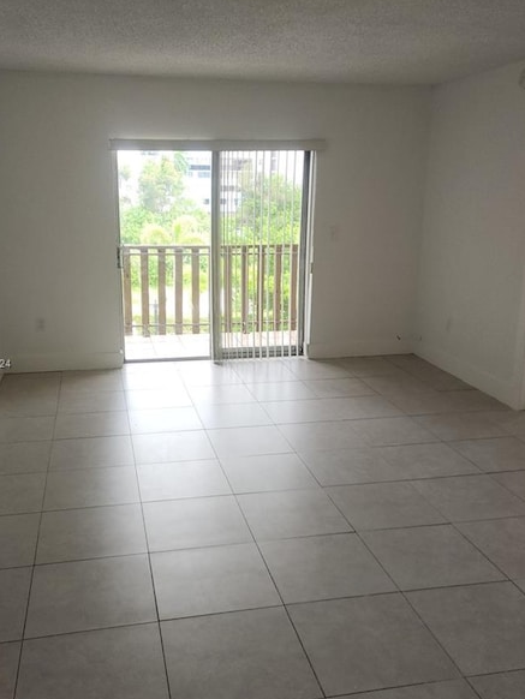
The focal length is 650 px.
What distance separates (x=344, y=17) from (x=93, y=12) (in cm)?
122

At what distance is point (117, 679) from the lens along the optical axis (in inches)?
81.1

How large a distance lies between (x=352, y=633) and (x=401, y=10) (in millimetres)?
2765

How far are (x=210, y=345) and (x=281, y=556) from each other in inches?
128

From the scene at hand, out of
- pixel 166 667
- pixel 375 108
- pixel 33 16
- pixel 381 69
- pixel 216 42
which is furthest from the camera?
pixel 375 108

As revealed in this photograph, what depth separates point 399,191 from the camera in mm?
5812

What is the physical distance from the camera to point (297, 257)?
582 centimetres

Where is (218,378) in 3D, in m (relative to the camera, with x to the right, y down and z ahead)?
(-0.37, 0.24, 5.33)

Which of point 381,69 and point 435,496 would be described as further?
point 381,69

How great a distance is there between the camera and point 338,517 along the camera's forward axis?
10.2ft

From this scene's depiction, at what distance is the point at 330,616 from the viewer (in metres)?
2.40

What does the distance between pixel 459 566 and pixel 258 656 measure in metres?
1.01

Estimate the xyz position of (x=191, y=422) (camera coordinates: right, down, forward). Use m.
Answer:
(-0.48, 0.49, 4.34)

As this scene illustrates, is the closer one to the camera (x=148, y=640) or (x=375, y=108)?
(x=148, y=640)

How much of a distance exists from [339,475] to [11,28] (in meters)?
2.98

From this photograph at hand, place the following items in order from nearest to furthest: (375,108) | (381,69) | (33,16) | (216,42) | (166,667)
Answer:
1. (166,667)
2. (33,16)
3. (216,42)
4. (381,69)
5. (375,108)

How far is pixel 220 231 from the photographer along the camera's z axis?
216 inches

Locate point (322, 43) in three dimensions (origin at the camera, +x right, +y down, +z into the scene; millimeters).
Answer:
(347, -1781, 3857)

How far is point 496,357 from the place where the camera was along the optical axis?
4.89 meters

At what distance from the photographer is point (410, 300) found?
20.0 ft

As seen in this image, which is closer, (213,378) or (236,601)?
(236,601)

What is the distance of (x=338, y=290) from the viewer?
232 inches

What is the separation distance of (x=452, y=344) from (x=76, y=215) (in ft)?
10.7
